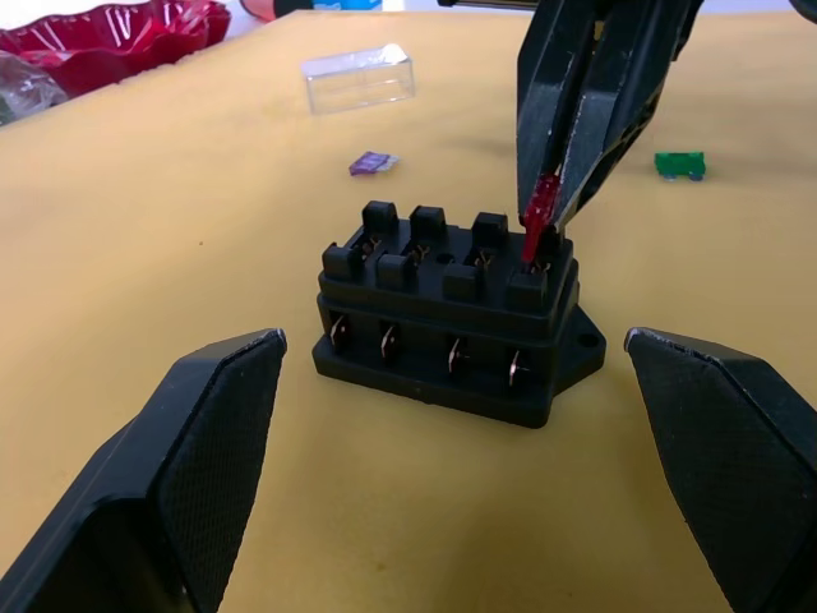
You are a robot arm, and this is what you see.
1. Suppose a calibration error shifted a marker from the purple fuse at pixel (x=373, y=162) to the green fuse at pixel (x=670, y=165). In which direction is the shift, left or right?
right
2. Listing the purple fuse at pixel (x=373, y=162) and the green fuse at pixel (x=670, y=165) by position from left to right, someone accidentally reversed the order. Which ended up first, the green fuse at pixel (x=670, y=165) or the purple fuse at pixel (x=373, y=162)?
the green fuse
